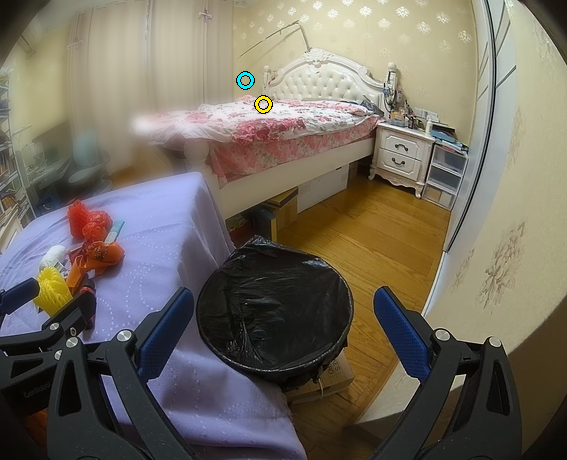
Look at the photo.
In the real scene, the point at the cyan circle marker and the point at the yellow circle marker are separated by 1.87 m, point to point.
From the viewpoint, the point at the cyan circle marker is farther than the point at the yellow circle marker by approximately 1.24 m.
